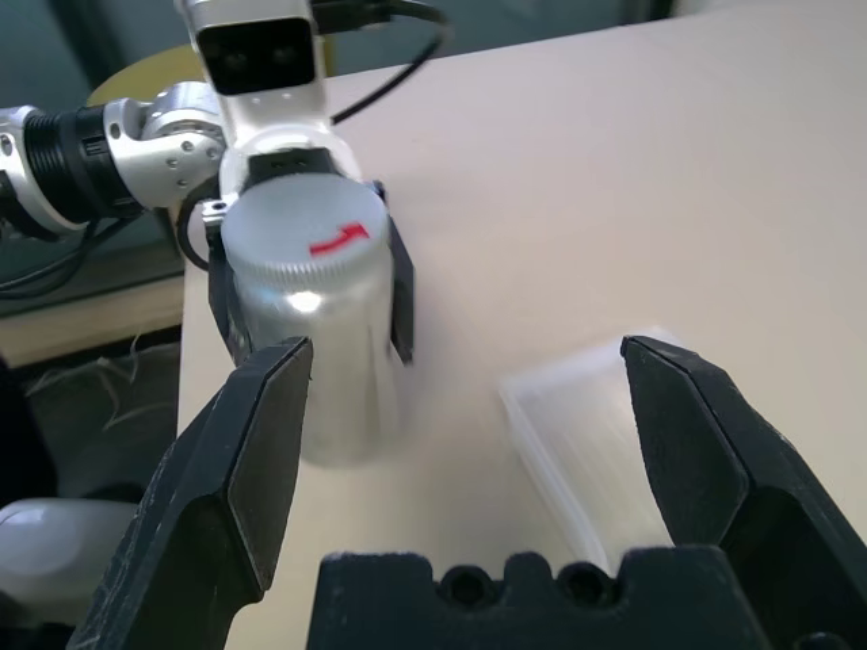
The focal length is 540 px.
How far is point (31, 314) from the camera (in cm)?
105.3
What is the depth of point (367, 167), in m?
0.50
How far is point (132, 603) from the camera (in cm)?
6.2
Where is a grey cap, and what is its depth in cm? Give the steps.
Pixel: (302, 229)
Opposite edges: (224, 242), (386, 217)
Size in the image = √((386 − 224)² + (242 − 217)²) = 164 px
Physical size ≈ 5.0 cm
Depth = focal length × physical size ÷ size in the image = 540 × 5.0 ÷ 164 = 16.5 cm
